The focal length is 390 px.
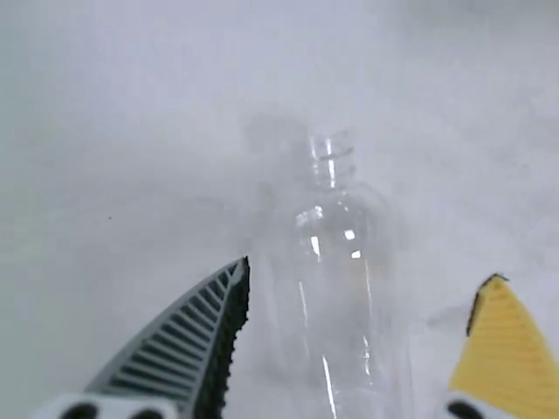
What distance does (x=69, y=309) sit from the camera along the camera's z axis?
169 millimetres

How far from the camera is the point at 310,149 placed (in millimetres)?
143

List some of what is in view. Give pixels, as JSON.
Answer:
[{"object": "clear bottle", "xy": [336, 253]}]

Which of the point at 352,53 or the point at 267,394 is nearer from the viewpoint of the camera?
the point at 352,53

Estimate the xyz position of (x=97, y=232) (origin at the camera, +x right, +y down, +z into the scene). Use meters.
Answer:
(-0.073, 0.008, 0.159)

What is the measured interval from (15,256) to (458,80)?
0.184m

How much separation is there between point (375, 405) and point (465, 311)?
55mm

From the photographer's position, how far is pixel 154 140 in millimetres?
148

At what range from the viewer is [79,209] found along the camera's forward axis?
157 mm

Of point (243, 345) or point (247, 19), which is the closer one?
point (247, 19)

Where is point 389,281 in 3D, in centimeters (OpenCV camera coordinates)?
(4.2, 2.7, 15.2)

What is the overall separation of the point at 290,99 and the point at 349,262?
0.065m

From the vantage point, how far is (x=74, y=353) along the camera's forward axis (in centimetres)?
17.4

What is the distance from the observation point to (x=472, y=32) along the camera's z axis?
129mm

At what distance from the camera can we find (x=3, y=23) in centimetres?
14.3

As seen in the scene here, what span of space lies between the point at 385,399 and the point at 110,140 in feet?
0.496

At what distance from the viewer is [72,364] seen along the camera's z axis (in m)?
0.175
